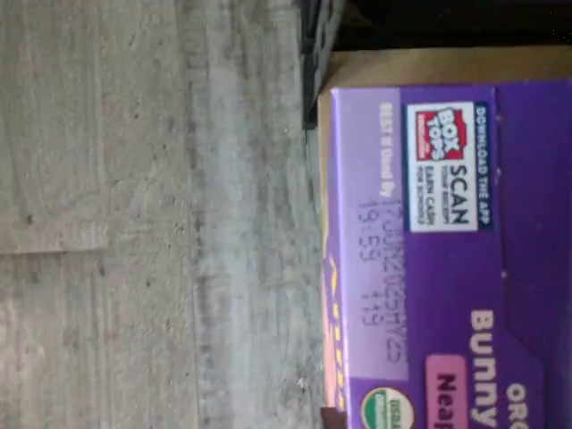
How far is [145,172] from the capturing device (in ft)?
1.256

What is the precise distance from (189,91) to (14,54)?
0.124 metres

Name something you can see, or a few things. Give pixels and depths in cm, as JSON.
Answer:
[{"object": "brown shelf board", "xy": [420, 65], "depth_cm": 31.8}]

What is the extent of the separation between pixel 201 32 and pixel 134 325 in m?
0.213

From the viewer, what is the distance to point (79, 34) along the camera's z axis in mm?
382

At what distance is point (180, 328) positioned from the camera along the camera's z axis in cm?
38.3

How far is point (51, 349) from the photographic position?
37.8 cm

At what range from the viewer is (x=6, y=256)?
0.377 metres

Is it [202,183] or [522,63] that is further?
[202,183]

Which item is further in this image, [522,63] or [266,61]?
[266,61]

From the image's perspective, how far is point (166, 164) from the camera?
0.384 meters

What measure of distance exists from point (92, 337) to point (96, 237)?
0.070 m

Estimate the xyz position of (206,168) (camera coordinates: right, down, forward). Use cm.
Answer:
(-6.2, -4.0, 38.5)

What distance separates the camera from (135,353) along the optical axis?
0.381m

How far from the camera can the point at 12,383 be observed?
377 millimetres

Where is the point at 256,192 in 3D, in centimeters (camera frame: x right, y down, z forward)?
(-2.7, -2.3, 38.7)

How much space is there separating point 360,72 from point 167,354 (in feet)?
0.758
